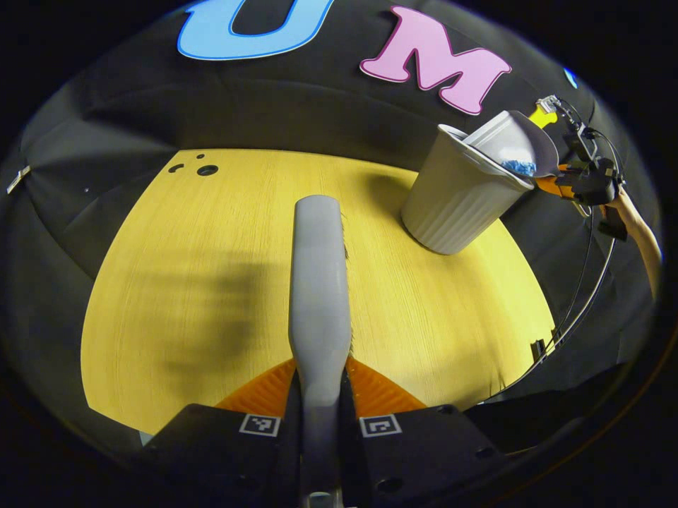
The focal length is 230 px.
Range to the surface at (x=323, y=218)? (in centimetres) 14.1 centimetres
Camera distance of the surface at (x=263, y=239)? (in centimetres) 36.4 centimetres
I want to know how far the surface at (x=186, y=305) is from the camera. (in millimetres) 251 millimetres
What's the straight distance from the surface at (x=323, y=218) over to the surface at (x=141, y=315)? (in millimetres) 299 millimetres
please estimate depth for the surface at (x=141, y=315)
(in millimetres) 214 millimetres
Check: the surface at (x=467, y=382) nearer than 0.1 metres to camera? no
